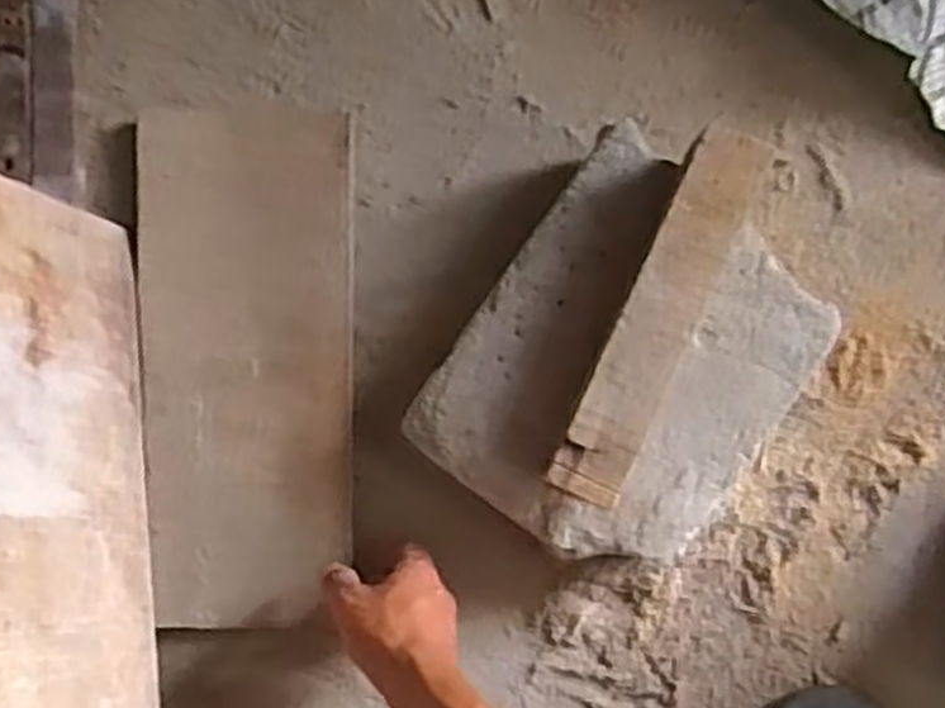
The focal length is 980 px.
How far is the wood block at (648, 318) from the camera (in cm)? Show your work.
Opposite edges: (743, 133), (577, 500)
Physical size ≈ 25.0 cm
Size in the image = √((743 − 577)² + (500 − 133)²) = 403 px
Depth = focal length × physical size / size in the image = 980 × 25.0 / 403 = 60.8 cm
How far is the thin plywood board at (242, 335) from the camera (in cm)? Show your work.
Opposite edges: (242, 104), (239, 630)
Physical size ≈ 36.1 cm
Size in the image = √((242 − 239)² + (630 − 104)²) = 526 px
Depth = focal length × physical size / size in the image = 980 × 36.1 / 526 = 67.3 cm
